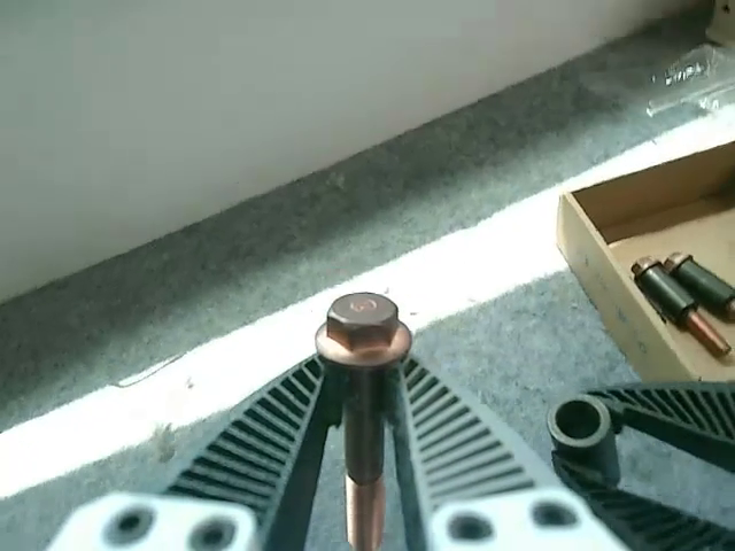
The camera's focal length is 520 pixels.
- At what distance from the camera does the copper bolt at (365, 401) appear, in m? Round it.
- 0.11 metres
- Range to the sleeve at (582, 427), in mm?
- 169 millimetres
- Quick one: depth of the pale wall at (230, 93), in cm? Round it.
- 44 centimetres
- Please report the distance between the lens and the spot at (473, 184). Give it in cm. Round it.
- 45 centimetres
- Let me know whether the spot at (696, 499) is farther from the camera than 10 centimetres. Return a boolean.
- true
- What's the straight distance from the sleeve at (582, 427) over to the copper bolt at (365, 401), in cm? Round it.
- 9 centimetres
